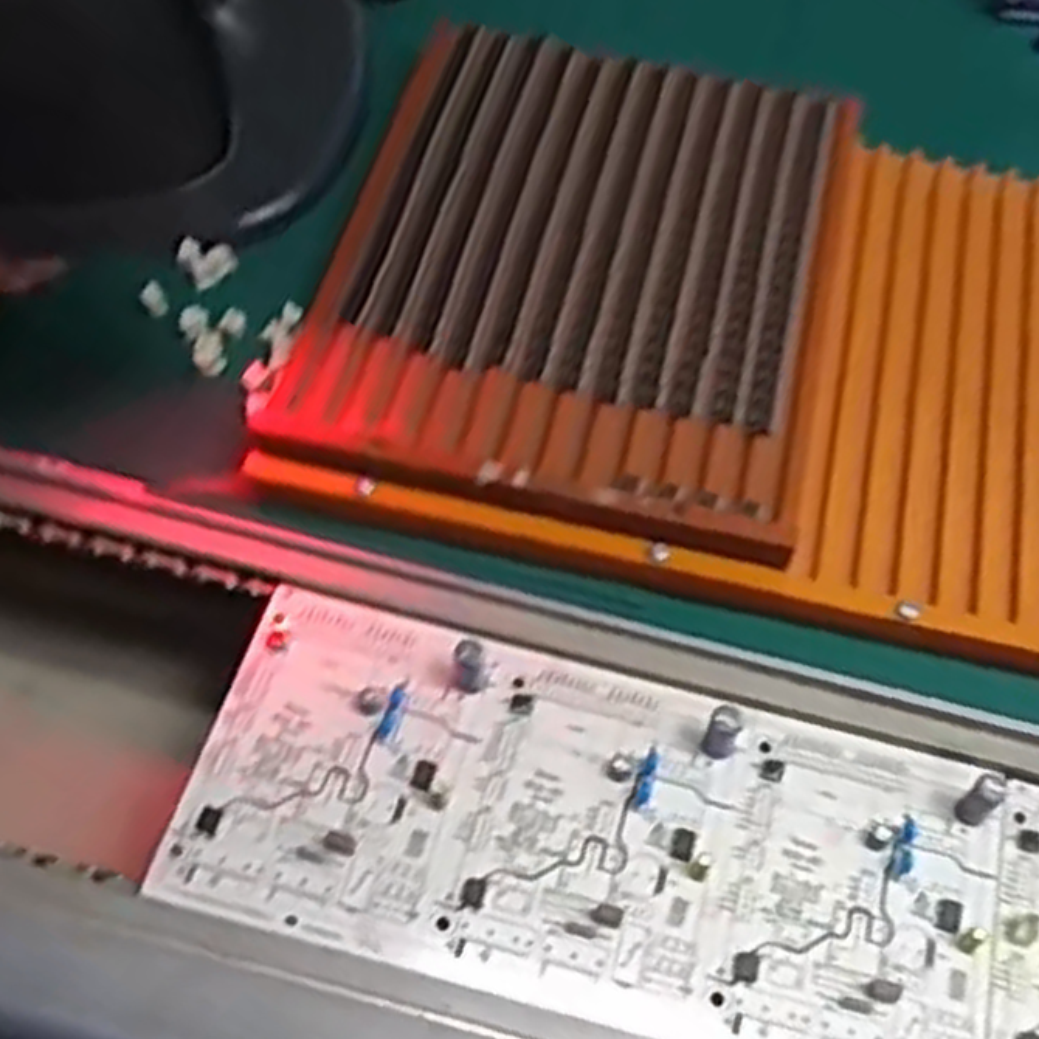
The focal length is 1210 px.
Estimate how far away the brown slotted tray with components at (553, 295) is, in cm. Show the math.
Opposite edges: (249, 420), (791, 532)
Real span ≈ 20.9 cm
Span in pixels = sqrt((791 - 249)^2 + (532 - 420)^2) = 553 px
Distance = focal length * real span / span in pixels = 1210 * 20.9 / 553 = 45.7 cm
